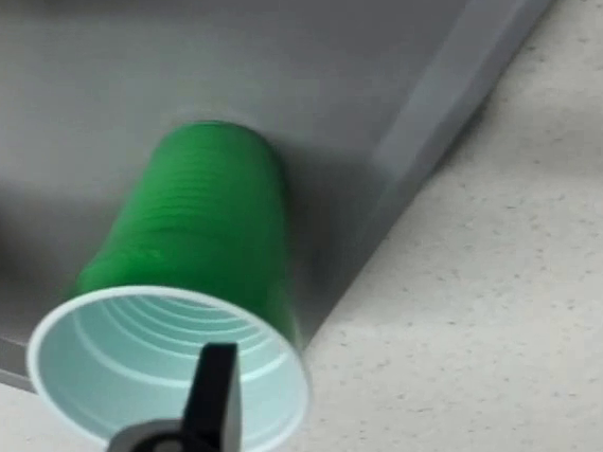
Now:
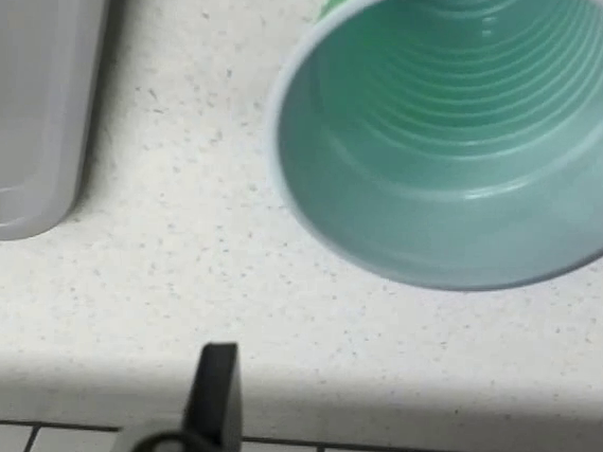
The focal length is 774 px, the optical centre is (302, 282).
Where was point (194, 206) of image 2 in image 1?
[346, 408]
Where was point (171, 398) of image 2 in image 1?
out of view
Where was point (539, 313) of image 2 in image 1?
out of view
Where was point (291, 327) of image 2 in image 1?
out of view
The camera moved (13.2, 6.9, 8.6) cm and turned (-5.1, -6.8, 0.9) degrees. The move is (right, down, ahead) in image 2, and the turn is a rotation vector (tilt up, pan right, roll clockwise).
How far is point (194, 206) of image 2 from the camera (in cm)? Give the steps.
In image 1: (346, 408)
Lens distortion: small
Without the rotation = (346, 408) rotated by (5.1, 6.8, -0.9) degrees = (440, 338)
Shift in x = 440 - 194 = 246 px
Pixels from centre = 440 - 302 = 138 px
Depth = (focal length × move right - pixels from centre × move ahead) / shift = (774 × 13.2 - 138 × 8.6) / 246 = (10216.8 - 1186.8) / 246 = 9030 / 246 = 36.7 cm
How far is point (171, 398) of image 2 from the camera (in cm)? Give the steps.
In image 1: out of view, so can't triangulate
Estimated depth ≈ 49.7 cm
